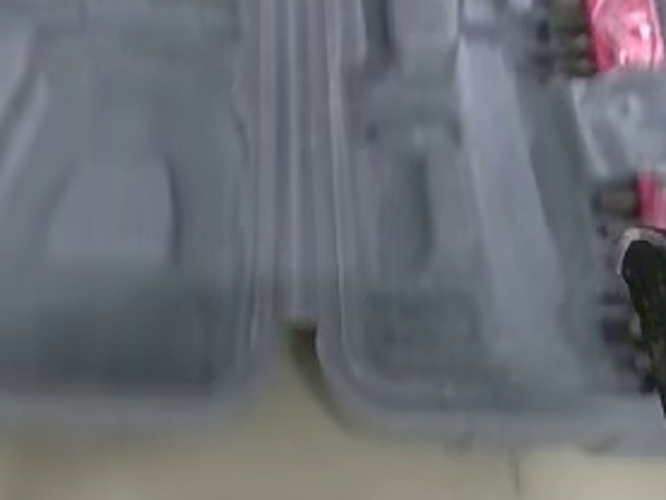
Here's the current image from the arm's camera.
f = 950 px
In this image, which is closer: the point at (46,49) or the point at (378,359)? the point at (378,359)
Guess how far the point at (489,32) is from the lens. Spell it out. two hundred forty-six millimetres
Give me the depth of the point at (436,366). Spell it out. one hundred eighty-six millimetres
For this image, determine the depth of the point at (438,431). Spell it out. one hundred seventy-three millimetres
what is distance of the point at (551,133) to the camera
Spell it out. two hundred twenty-nine millimetres
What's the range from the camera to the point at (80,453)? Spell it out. one hundred seventy-six millimetres
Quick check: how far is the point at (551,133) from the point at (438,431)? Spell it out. eighty-eight millimetres
